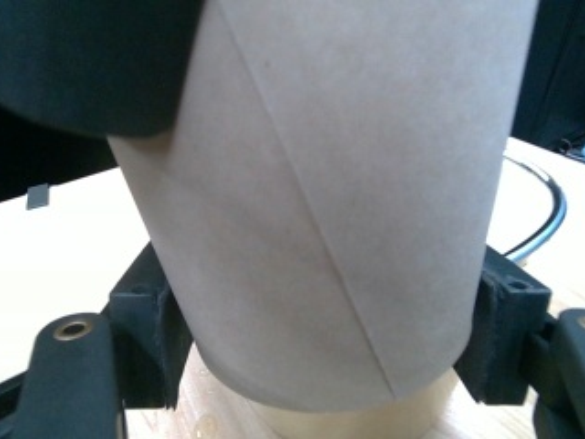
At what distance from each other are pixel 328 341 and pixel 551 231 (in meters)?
0.118

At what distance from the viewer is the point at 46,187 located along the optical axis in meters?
0.421

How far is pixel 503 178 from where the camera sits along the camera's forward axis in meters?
0.185

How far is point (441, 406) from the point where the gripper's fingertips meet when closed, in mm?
163

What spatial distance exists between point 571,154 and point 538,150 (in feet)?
5.045

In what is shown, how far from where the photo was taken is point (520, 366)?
77mm

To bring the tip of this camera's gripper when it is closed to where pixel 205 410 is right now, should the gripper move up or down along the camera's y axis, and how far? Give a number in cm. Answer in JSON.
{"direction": "down", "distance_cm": 10.3}

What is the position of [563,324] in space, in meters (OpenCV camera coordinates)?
(0.044, 0.017, 0.067)

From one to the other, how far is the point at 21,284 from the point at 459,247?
13.67 inches

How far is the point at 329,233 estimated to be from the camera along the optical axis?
5.3 cm

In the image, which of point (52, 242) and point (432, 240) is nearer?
point (432, 240)

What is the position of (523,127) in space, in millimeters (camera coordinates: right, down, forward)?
(828, -332, 1461)

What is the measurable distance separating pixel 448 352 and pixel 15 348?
0.291 metres

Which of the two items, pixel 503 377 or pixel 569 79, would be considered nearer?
pixel 503 377

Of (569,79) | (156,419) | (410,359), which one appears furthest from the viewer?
(569,79)

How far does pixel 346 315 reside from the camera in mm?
62

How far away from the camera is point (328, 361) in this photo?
66 millimetres

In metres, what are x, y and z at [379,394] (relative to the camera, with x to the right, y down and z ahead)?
(0.015, 0.031, 0.072)

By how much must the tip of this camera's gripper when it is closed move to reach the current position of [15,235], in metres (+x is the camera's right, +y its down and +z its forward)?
(-0.262, 0.008, 0.243)

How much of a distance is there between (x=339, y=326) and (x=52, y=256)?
0.344 meters

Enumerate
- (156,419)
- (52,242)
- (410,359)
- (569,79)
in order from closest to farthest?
(410,359) → (156,419) → (52,242) → (569,79)

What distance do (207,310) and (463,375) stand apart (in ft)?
0.185

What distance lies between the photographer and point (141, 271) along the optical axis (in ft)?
0.249

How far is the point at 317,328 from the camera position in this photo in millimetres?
63

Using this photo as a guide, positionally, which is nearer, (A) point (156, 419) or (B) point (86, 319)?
(B) point (86, 319)

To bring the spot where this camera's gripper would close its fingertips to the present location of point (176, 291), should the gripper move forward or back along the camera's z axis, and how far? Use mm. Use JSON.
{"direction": "back", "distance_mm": 43}

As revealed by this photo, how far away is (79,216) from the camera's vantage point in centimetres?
37.7
